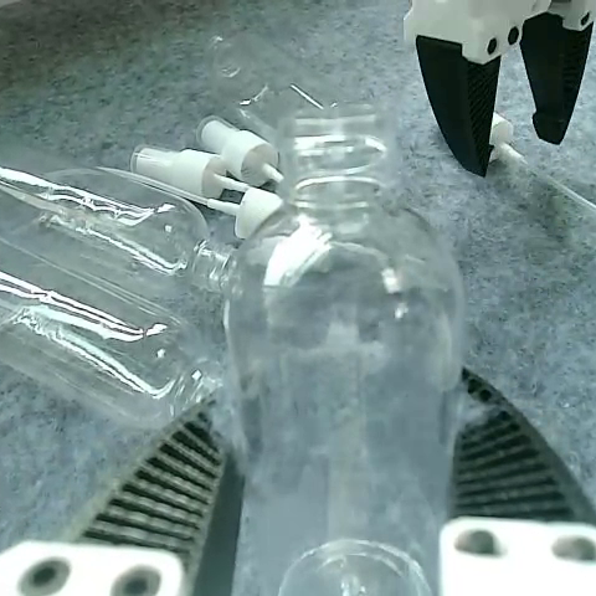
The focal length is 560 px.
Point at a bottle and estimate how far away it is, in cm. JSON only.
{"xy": [106, 329], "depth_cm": 22.4}
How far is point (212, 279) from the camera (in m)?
0.23
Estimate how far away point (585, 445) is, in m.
0.19
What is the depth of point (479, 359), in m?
0.21
